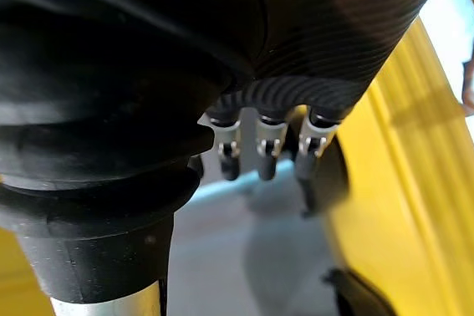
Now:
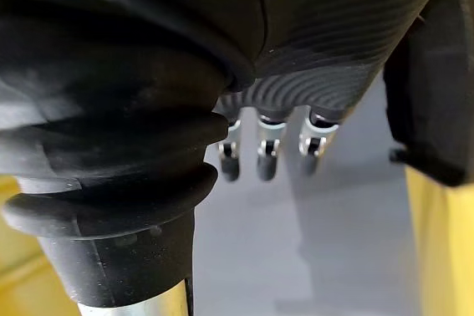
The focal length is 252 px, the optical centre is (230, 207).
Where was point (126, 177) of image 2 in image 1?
on the gripper
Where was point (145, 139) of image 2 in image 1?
on the gripper
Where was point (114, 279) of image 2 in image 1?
on the gripper
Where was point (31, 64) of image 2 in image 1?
on the gripper
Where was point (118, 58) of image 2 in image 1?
on the gripper
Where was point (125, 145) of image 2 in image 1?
on the gripper
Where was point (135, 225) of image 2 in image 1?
on the gripper
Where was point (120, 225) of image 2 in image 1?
on the gripper
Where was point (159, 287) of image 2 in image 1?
on the gripper
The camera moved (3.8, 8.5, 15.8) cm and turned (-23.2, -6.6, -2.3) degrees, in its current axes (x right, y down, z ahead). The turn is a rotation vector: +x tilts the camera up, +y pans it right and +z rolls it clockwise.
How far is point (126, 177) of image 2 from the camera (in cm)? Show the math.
Match in image 1: it moves with the camera, so can't triangulate
Depth by eye ~ 5.9 cm
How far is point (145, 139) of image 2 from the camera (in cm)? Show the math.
Match in image 1: it moves with the camera, so can't triangulate
Depth by eye ~ 5.5 cm
